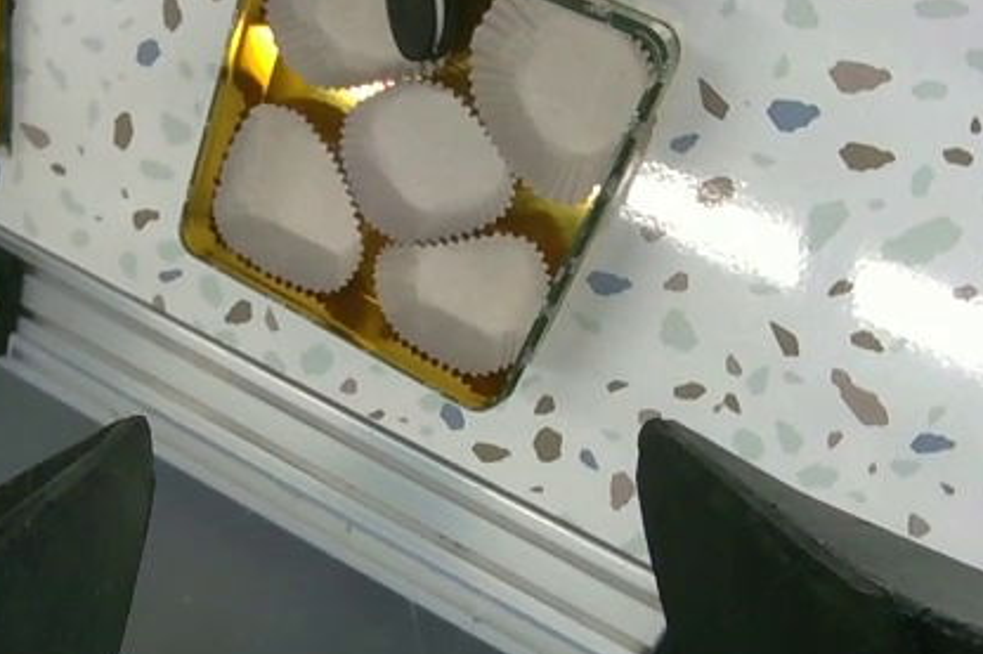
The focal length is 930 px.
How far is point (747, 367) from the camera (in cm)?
40.3
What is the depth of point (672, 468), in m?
0.129
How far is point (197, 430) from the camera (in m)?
0.537
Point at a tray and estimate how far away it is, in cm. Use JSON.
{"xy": [254, 76], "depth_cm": 41.8}
